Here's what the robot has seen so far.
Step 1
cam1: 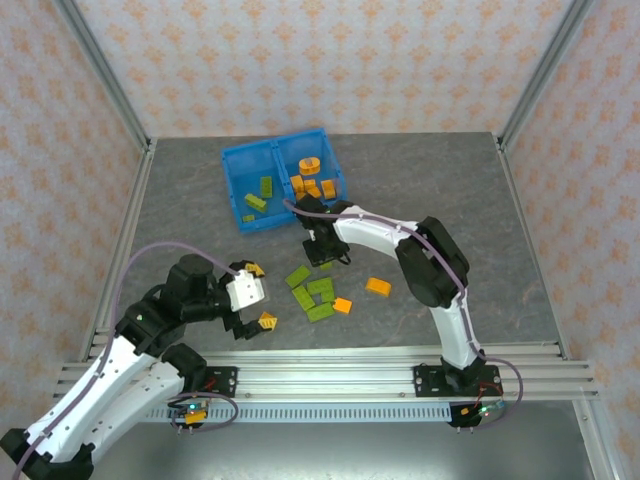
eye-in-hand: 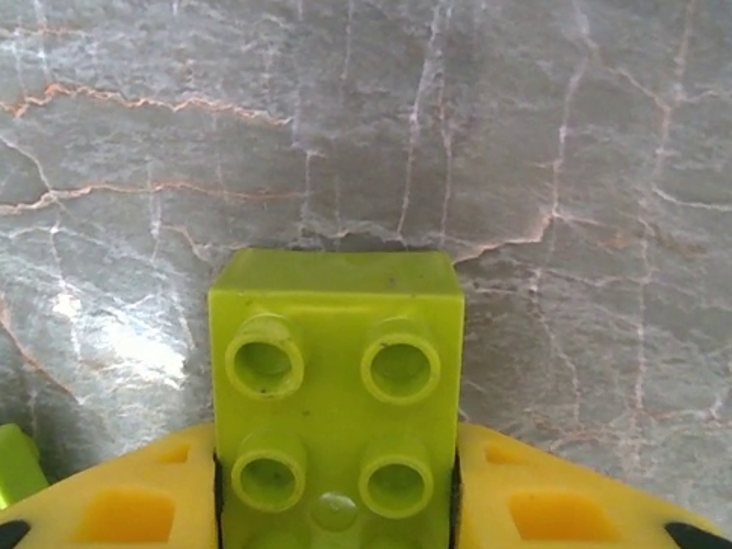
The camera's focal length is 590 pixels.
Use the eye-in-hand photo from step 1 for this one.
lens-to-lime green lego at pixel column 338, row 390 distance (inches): 3
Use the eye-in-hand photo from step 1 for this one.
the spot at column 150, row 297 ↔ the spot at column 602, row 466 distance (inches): 3
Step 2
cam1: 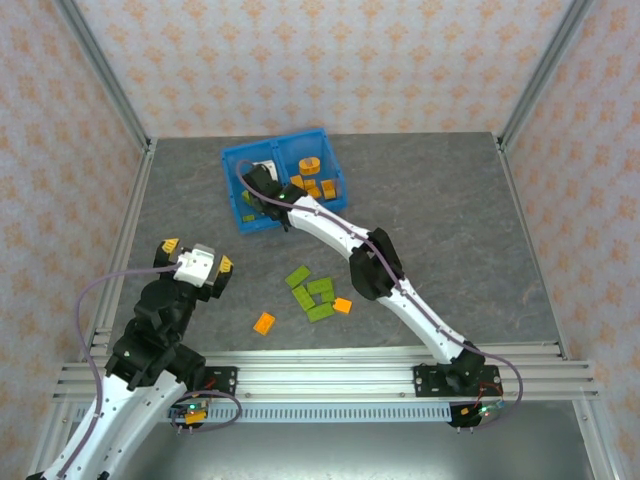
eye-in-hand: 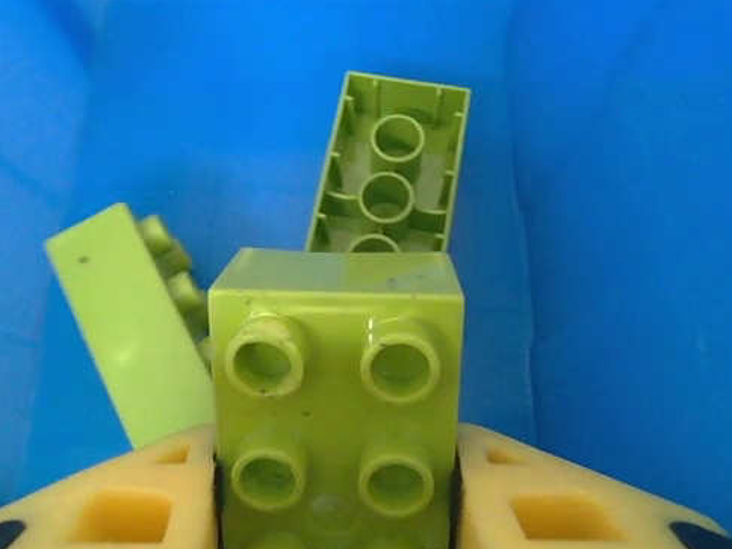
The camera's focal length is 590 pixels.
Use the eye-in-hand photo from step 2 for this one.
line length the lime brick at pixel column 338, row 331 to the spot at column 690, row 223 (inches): 2
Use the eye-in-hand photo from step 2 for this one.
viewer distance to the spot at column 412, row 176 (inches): 6
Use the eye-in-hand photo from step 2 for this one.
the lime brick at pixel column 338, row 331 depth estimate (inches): 3
